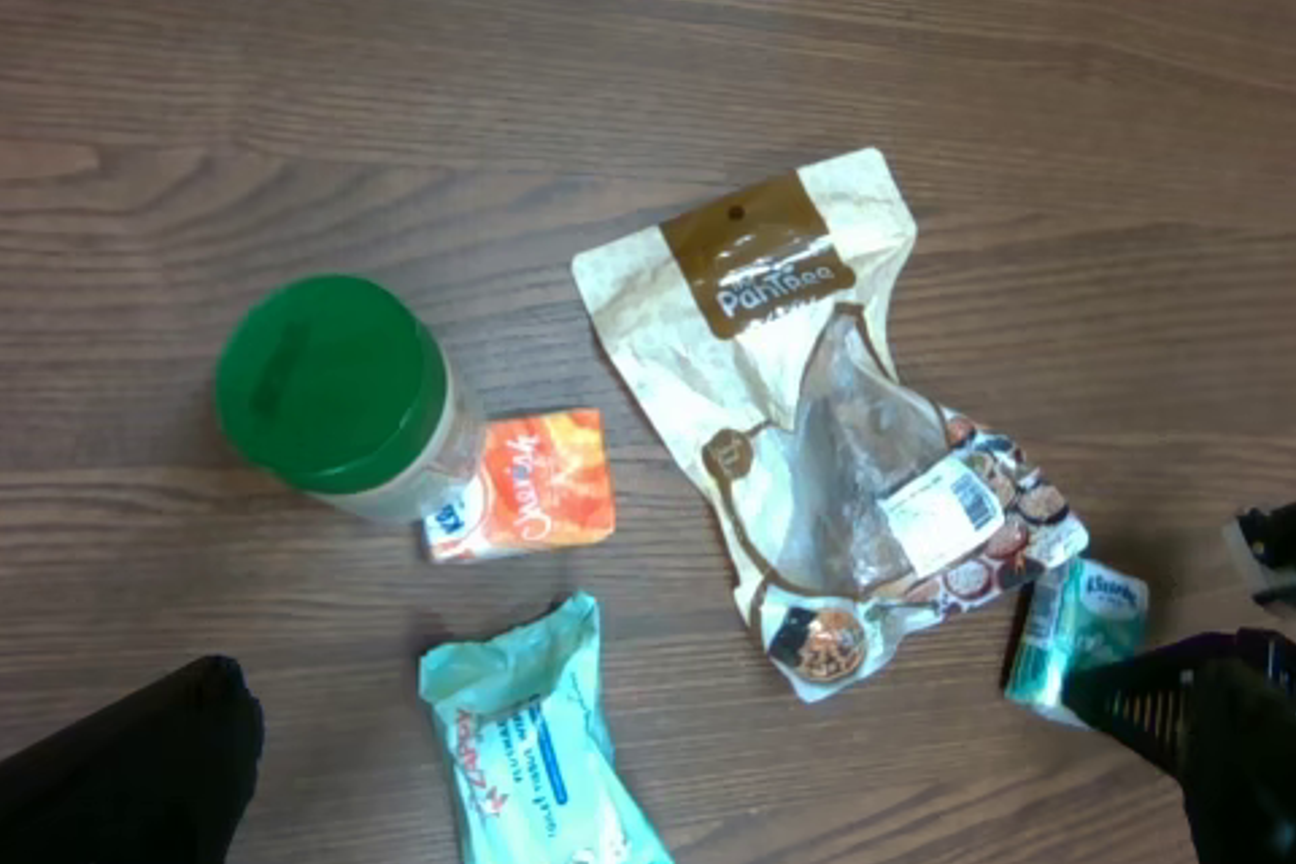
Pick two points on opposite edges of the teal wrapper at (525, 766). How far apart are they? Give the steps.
Real size ≈ 6.2 cm
Edge pixels: (451, 788), (611, 741)
Size in the image = √((611 − 451)² + (788 − 741)²) = 167 px
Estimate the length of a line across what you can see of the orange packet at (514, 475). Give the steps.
Real size ≈ 5.1 cm
Edge pixels: (508, 419), (523, 548)
Size in the image = √((523 − 508)² + (548 − 419)²) = 130 px
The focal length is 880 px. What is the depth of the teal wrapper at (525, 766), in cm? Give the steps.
Distance = focal length × real size / size in the image = 880 × 6.2 / 167 = 32.7 cm
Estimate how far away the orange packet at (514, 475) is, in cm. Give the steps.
Distance = focal length × real size / size in the image = 880 × 5.1 / 130 = 34.5 cm
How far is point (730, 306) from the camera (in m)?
0.398
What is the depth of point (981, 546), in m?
0.381
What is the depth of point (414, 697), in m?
0.347
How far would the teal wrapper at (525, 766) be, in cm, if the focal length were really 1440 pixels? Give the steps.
Distance = focal length × real size / size in the image = 1440 × 6.2 / 167 = 53.5 cm
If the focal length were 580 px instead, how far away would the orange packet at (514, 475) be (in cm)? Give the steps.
Distance = focal length × real size / size in the image = 580 × 5.1 / 130 = 22.8 cm
